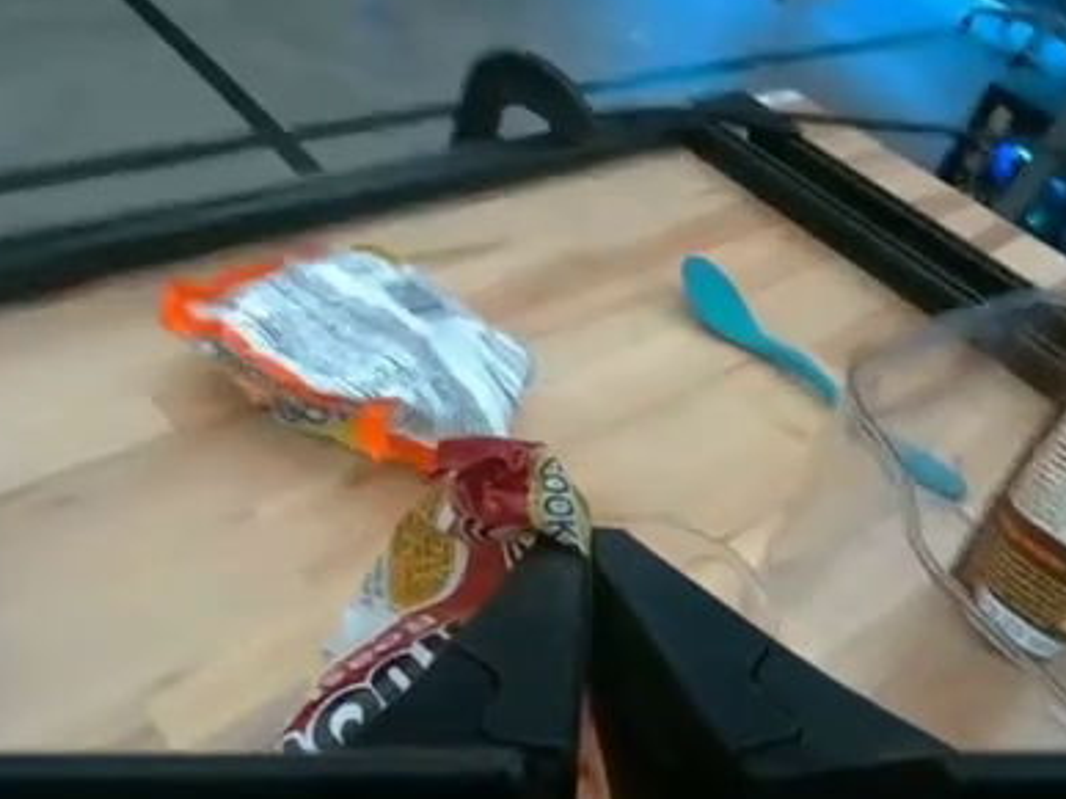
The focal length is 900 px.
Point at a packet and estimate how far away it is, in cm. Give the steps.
Position in the image: (353, 351)
Edge pixels: (195, 281), (513, 414)
Size in pixels = sqrt((513 - 195)**2 + (414 - 281)**2) = 345 px
Physical size ~ 13.6 cm
Distance = focal length * physical size / size in pixels = 900 * 13.6 / 345 = 35.5 cm
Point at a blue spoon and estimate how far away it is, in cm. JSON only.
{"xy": [714, 298], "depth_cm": 47.3}
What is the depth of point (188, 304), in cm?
33.8
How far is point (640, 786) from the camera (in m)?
0.08
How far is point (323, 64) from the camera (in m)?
2.52
